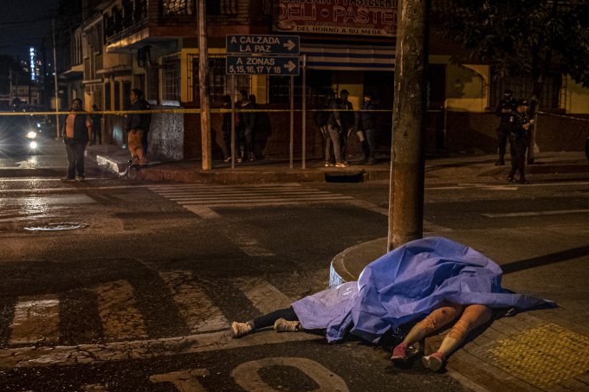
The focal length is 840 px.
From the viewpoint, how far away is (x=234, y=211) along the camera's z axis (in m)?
13.3

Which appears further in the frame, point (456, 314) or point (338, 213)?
point (338, 213)

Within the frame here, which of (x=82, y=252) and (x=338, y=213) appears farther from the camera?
(x=338, y=213)

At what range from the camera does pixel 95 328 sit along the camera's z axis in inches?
266

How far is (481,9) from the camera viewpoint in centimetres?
1993

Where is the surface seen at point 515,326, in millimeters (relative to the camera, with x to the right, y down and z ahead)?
(1634, 965, 6149)

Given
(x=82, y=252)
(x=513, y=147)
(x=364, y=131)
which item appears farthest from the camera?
(x=364, y=131)

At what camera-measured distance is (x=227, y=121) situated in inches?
871

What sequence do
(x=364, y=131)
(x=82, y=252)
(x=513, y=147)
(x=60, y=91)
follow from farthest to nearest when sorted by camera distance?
1. (x=60, y=91)
2. (x=364, y=131)
3. (x=513, y=147)
4. (x=82, y=252)

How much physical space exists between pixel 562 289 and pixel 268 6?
17.3m

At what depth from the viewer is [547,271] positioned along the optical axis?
8.05m

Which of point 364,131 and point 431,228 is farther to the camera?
point 364,131

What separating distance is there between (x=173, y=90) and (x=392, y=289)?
69.7ft

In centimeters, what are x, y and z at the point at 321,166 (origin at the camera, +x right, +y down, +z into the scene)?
(67, -73, 2075)

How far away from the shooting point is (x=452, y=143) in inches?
984

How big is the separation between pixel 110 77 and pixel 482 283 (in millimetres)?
33590

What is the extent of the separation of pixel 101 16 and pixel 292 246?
106 ft

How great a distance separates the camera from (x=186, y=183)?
18851mm

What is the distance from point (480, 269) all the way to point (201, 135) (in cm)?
1638

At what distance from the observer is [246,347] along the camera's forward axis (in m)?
6.26

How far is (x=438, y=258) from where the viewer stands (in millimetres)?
6390

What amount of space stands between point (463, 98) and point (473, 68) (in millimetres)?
934

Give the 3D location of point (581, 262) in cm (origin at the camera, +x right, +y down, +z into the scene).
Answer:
(293, 68, 849)
